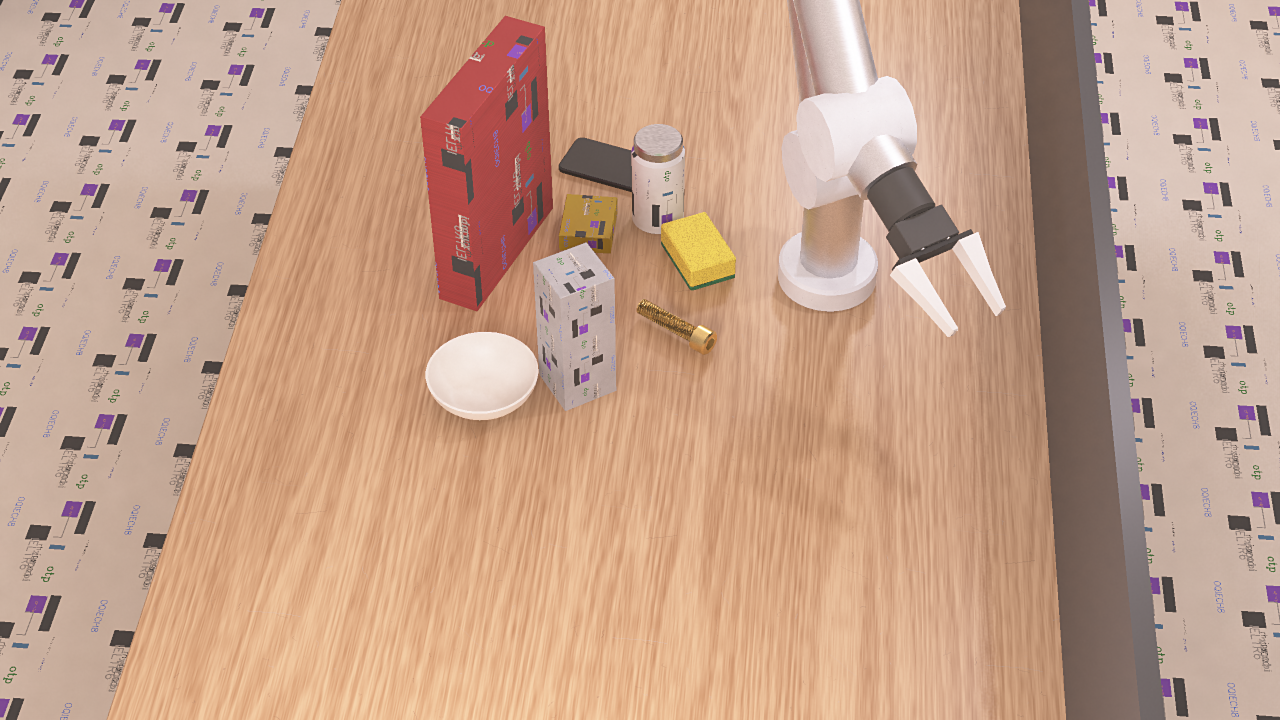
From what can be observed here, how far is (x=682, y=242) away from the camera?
2.468 m

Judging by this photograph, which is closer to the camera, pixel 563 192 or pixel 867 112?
pixel 867 112

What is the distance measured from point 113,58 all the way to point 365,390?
193.7cm

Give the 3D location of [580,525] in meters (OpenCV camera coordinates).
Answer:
(-0.065, 0.182, 2.203)

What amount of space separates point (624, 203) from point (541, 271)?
37.9 centimetres

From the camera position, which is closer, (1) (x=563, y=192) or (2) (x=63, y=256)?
(1) (x=563, y=192)

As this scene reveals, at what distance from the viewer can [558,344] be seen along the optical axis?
7.389 ft

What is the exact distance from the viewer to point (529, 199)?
2479 millimetres

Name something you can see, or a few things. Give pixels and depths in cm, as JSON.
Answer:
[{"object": "bowl", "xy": [482, 375], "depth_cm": 235.5}, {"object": "box", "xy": [489, 161], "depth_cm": 232.7}]

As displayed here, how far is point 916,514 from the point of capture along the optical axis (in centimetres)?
221.2

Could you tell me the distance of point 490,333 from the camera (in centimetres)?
235.3

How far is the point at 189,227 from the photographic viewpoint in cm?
366.9

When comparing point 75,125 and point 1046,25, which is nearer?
point 1046,25

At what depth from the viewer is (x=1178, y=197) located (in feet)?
12.202

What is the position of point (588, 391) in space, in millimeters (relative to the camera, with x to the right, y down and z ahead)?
(-60, 36, 2317)

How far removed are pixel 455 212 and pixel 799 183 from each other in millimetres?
402

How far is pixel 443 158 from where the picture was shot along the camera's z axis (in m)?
2.273

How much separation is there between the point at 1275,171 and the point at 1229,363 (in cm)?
53.4
